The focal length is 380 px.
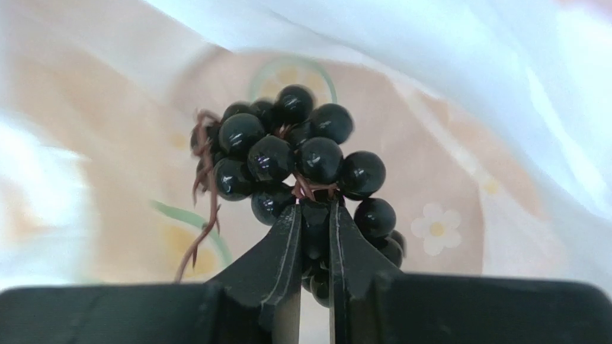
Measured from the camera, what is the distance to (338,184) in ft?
0.498

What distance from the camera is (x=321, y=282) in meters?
0.134

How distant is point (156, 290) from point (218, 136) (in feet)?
0.411

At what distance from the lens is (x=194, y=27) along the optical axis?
25.0cm

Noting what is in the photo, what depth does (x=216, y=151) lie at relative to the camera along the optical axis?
0.157 meters

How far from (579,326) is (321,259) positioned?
0.336 ft

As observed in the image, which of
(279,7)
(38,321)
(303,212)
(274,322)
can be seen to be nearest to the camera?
(38,321)

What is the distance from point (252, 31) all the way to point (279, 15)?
0.022 meters

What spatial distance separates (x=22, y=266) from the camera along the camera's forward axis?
0.263m

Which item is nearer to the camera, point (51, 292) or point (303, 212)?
point (51, 292)

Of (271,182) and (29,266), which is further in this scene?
(29,266)

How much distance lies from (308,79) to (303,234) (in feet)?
0.538

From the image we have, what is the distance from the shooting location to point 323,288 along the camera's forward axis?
0.442 feet

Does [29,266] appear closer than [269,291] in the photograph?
No

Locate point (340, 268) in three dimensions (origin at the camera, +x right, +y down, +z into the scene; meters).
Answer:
(0.008, 0.022, 0.087)

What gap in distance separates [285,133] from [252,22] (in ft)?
0.420

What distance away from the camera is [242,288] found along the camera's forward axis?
75mm

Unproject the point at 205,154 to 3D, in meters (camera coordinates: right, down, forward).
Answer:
(-0.041, -0.007, 0.158)

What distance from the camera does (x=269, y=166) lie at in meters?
0.146

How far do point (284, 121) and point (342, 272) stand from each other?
0.092 metres

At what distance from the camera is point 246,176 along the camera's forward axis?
0.152 meters

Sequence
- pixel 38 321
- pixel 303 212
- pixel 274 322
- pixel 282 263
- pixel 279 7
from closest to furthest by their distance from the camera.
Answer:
pixel 38 321
pixel 274 322
pixel 282 263
pixel 303 212
pixel 279 7

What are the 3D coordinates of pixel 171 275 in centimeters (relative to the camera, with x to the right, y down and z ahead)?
(-9.8, 7.6, 28.0)
